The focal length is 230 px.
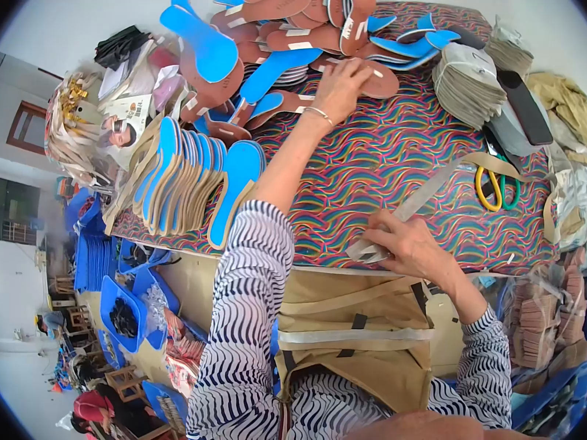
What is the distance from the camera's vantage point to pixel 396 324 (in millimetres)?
415

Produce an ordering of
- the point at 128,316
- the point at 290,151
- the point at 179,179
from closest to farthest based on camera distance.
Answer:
the point at 290,151, the point at 179,179, the point at 128,316

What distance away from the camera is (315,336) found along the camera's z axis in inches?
17.02

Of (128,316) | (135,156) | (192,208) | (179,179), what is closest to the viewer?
(179,179)

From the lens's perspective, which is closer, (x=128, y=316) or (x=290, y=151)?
(x=290, y=151)

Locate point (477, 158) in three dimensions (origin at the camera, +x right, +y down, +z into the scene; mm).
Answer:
(320, -106, 286)

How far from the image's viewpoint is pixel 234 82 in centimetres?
36.2

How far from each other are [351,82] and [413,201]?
0.227 metres

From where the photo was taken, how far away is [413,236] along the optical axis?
28.6 centimetres

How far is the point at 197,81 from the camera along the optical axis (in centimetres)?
35.4

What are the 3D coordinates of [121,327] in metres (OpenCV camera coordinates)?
(-1.345, 0.842, 1.217)

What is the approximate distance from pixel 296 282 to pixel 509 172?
0.500 metres

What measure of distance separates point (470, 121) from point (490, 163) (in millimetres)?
85

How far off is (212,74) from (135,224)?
1.892ft

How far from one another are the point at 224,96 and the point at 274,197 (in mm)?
247

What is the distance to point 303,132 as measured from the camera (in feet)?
1.040

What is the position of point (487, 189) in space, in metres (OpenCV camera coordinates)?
(0.341, -0.053, 0.285)

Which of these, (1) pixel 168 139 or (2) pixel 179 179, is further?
(2) pixel 179 179

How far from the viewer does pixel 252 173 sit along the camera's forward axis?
0.417m

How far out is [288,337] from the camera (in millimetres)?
458

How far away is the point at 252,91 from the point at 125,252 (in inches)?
56.94

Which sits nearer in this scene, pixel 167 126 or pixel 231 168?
pixel 167 126

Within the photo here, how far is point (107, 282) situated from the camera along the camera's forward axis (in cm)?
130.3
